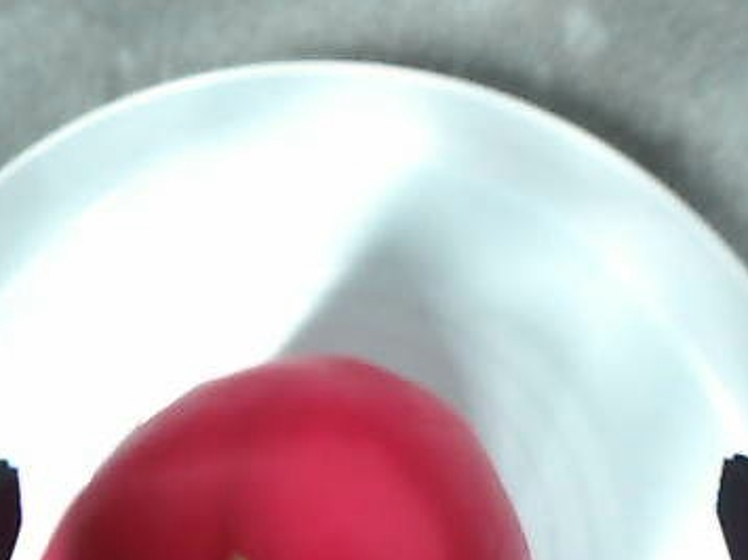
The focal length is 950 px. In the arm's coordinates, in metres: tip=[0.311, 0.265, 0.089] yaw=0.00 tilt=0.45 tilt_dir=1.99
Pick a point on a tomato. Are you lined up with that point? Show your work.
Tomato: at (321, 472)
Where the gripper would land: (376, 488)
Gap right in the picture: about -0.005 m
Gap up in the picture: about 0.003 m
Picture right, in the arm's axes = (cos(yaw), sin(yaw)) = (cos(0.00), sin(0.00)) = (1.000, 0.000)
Picture up, in the arm's axes = (-sin(yaw), cos(yaw)) = (0.000, 1.000)
Move = gap right * picture right + gap up * picture up = -0.005 * (1.000, 0.000) + 0.003 * (0.000, 1.000) = (-0.005, 0.003) m
Target = tip + move = (0.311, 0.265) + (-0.005, 0.003) = (0.306, 0.268) m
Distance to move = sqrt((-0.005)^2 + 0.003^2) = 0.006 m
Lined up (within 0.02 m)? 0.006 < 0.02, so yes
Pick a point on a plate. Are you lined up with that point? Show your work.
Plate: at (416, 222)
Where the gripper would land: (376, 488)
Gap right in the picture: about -0.002 m
Gap up in the picture: about 0.039 m
Picture right, in the arm's axes = (cos(yaw), sin(yaw)) = (cos(0.00), sin(0.00)) = (1.000, 0.000)
Picture up, in the arm's axes = (-sin(yaw), cos(yaw)) = (0.000, 1.000)
Move = gap right * picture right + gap up * picture up = -0.002 * (1.000, 0.000) + 0.039 * (0.000, 1.000) = (-0.002, 0.039) m
Target = tip + move = (0.311, 0.265) + (-0.002, 0.039) = (0.309, 0.304) m
Distance to move = sqrt((-0.002)^2 + 0.039^2) = 0.039 m
Lined up (within 0.02 m)? 0.039 >= 0.02, so no
